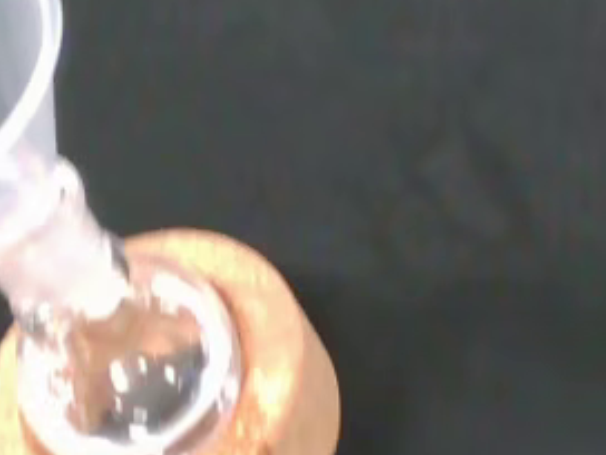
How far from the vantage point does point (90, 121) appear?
0.42 metres

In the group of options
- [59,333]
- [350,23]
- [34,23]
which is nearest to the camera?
[34,23]

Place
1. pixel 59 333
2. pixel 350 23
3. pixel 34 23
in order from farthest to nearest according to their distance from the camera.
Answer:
pixel 350 23, pixel 59 333, pixel 34 23

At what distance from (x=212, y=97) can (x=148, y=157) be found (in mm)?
27

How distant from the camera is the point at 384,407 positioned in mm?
327

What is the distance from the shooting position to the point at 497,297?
1.098 feet

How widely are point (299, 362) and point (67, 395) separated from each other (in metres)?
0.05

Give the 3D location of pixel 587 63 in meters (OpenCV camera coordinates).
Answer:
(0.077, -0.045, 0.369)

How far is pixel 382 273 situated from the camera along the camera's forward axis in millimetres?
351

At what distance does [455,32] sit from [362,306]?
94mm

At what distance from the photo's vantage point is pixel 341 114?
388 millimetres

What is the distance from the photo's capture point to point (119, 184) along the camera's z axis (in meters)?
0.40

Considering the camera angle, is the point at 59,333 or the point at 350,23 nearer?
the point at 59,333

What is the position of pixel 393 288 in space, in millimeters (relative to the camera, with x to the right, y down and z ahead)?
(23, 16, 346)

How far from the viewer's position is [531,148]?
35.9 cm

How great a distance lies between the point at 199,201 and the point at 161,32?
73 millimetres

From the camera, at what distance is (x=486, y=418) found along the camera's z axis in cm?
31.6

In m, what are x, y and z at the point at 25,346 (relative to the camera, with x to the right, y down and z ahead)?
(-0.060, 0.026, 0.300)

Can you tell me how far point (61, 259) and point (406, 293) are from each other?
106 millimetres

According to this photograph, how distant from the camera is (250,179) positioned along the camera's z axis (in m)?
0.39

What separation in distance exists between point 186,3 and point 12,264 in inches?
7.68
